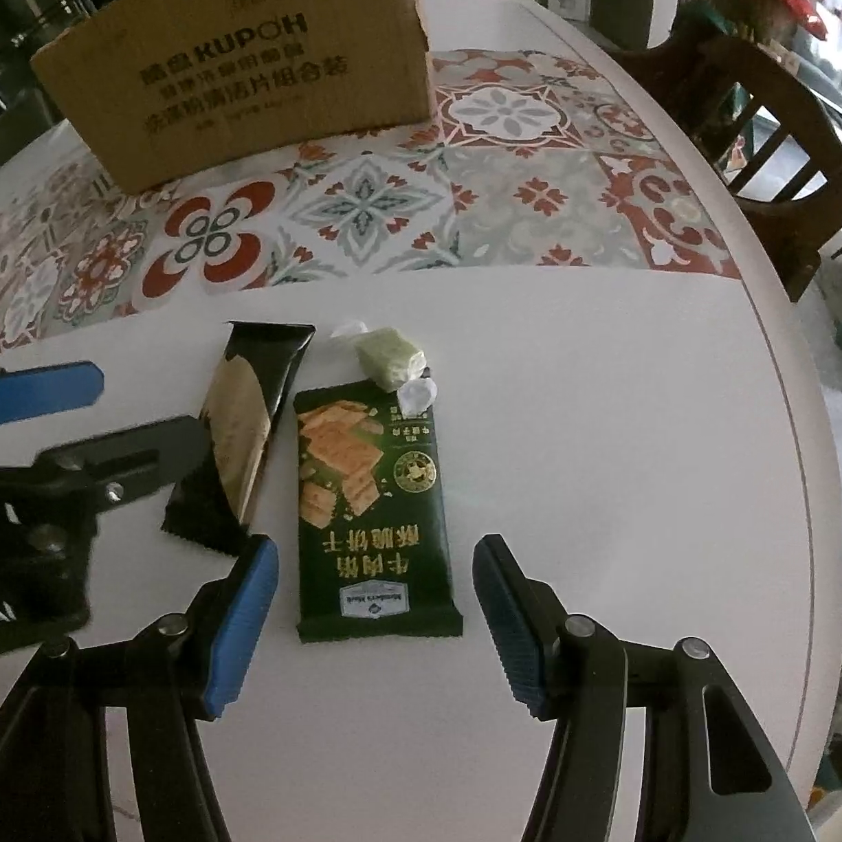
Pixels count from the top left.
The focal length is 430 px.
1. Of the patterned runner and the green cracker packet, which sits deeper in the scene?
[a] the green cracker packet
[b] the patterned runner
b
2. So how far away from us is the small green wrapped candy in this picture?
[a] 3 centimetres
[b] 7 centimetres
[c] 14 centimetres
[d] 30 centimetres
c
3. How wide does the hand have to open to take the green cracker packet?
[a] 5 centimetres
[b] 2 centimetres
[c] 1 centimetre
a
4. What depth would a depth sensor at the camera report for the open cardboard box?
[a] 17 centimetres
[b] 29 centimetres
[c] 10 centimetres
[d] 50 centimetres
a
